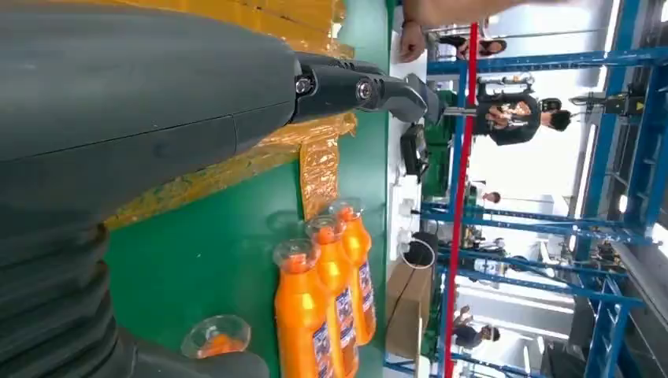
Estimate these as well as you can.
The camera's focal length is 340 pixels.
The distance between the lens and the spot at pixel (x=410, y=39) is 86.7 cm.
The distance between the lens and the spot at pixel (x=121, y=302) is 26.7 cm.
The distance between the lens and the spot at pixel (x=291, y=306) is 43.6 cm.
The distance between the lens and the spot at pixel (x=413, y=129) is 109.3 cm.
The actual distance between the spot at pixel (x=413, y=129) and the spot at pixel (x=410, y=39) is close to 30.1 cm.
